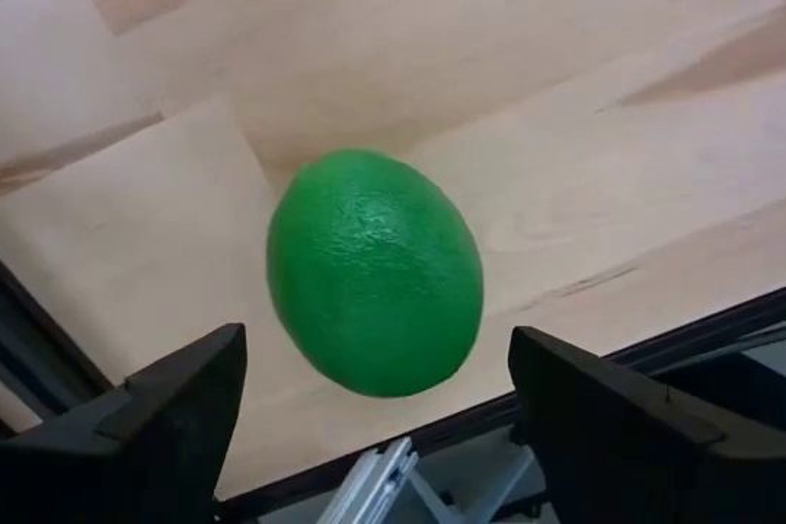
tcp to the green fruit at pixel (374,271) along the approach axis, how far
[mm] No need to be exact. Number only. 25
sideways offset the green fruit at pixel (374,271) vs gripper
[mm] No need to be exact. 2 left
